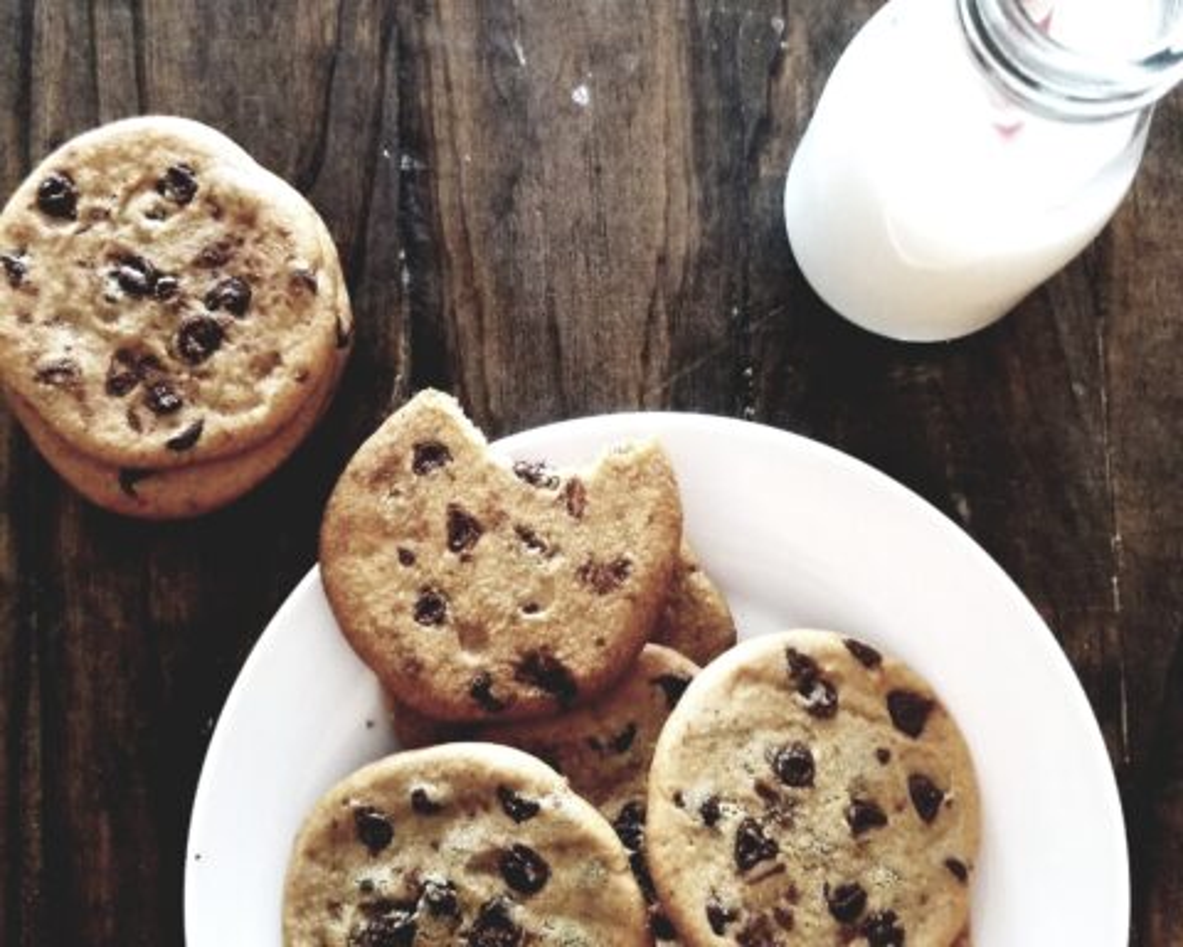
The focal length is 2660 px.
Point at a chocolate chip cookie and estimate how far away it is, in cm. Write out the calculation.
Pixel: (496, 565)
Edges: (321, 546), (666, 585)
Span in pixels = sqrt((666 - 321)**2 + (585 - 546)**2) = 347 px
Real span ~ 7.3 cm
Distance from the camera = focal length * real span / span in pixels = 2660 * 7.3 / 347 = 56.0 cm
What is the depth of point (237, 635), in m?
0.593
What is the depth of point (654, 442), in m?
0.561
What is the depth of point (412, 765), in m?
0.552
